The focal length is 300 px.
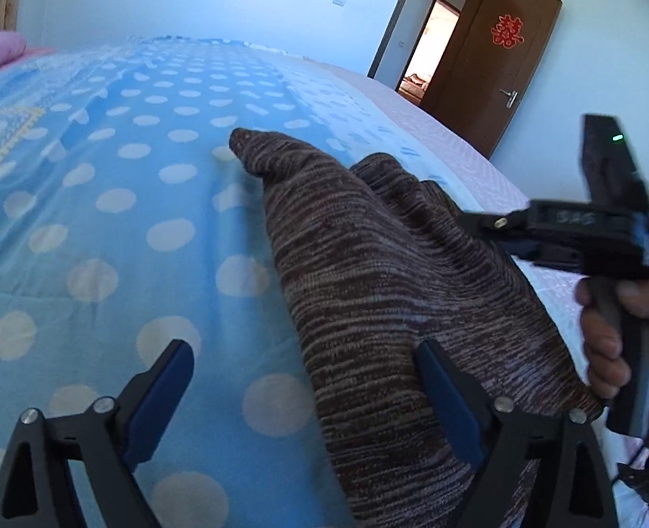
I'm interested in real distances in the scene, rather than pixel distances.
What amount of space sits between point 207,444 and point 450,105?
2.856 metres

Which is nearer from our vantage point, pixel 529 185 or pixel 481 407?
pixel 481 407

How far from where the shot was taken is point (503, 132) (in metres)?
1.843

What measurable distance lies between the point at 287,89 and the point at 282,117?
0.162 m

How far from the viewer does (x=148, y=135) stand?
0.232 meters

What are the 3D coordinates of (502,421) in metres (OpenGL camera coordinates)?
(0.048, -0.041, -0.061)

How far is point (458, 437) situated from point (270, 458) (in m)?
0.072

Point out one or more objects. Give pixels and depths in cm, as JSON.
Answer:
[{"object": "bed", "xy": [80, 230], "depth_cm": 13.8}, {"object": "brown knitted garment", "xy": [387, 299], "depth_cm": 12.8}]

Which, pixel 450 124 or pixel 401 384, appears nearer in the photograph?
pixel 401 384

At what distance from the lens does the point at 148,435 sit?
0.207 ft

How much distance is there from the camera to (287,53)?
3.164ft

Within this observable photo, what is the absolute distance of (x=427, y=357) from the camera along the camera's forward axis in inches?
4.10

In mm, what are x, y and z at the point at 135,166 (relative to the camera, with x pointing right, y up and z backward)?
(-151, 79, -196)

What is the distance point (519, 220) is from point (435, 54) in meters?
4.703

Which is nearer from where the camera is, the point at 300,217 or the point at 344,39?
the point at 300,217

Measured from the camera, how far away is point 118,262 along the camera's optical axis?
0.136 metres

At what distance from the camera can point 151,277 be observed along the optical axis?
0.139 m

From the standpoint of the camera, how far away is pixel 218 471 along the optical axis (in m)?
0.089
